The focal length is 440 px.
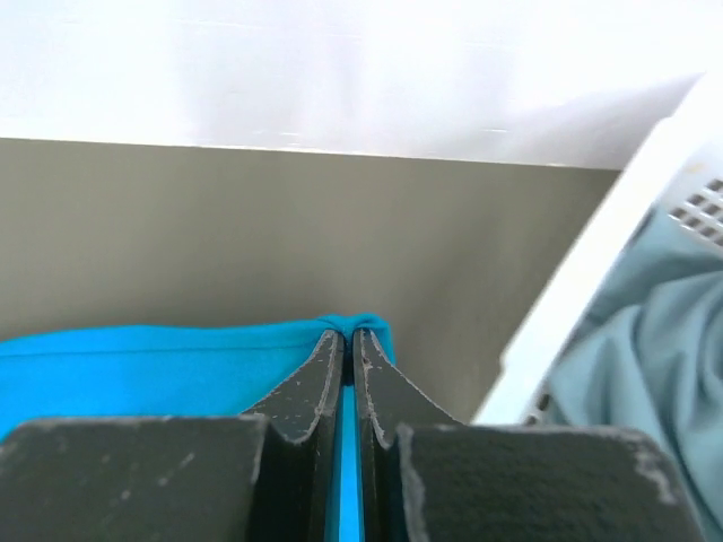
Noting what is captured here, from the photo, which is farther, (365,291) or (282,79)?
(365,291)

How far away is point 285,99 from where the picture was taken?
0.26 m

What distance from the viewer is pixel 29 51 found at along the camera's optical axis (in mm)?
232

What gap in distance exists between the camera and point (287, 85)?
0.25m

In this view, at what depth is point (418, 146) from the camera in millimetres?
298

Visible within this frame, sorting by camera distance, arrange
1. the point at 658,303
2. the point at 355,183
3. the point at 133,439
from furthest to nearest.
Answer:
1. the point at 355,183
2. the point at 658,303
3. the point at 133,439

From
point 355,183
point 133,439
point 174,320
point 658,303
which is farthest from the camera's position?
point 355,183

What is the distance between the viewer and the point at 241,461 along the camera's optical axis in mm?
32

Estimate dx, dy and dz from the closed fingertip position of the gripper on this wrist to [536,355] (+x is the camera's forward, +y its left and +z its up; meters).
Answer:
(0.018, -0.070, -0.010)

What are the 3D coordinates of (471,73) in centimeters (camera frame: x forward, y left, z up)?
(23.3, -5.8, 10.7)

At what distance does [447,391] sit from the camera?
26.5 cm

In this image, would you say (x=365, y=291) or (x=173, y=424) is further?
(x=365, y=291)

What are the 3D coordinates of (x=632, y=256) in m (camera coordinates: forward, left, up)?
(0.253, -0.156, 0.010)

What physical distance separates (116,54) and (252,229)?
0.12 metres

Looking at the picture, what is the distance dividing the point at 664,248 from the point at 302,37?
232mm

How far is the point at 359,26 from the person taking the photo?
8.17 inches

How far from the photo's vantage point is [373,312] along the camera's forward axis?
276 millimetres

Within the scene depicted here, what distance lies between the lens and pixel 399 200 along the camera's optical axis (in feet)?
0.98

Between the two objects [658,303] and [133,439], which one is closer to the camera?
[133,439]

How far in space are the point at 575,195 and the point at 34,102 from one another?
358 millimetres

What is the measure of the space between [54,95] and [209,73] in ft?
0.35

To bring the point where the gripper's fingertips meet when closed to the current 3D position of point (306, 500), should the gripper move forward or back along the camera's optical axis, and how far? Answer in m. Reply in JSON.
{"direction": "back", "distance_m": 0.097}

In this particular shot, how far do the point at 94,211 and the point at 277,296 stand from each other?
13.5 centimetres

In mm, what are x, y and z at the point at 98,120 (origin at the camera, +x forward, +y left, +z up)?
(289, 173, 102)

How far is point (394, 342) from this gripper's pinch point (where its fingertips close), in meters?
0.13

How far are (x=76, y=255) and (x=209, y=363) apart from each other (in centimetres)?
12.5

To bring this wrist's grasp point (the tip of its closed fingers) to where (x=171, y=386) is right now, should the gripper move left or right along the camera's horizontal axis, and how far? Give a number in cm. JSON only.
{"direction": "left", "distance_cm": 9.7}
